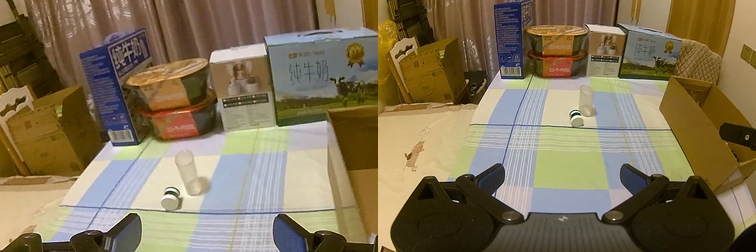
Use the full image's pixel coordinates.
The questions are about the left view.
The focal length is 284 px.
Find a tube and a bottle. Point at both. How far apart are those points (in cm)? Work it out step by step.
Tube: at (189, 172), depth ~ 51.2 cm
Bottle: at (171, 197), depth ~ 50.0 cm
Difference in the image plane ~ 5.6 cm
Depth difference = 51.2 - 50.0 = 1.2 cm
Total distance = sqrt(difference in the image plane**2 + depth difference**2) = sqrt(5.6**2 + 1.2**2) = 5.7 cm
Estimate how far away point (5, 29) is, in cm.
147.5
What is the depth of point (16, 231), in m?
0.978
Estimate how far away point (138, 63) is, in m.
0.751
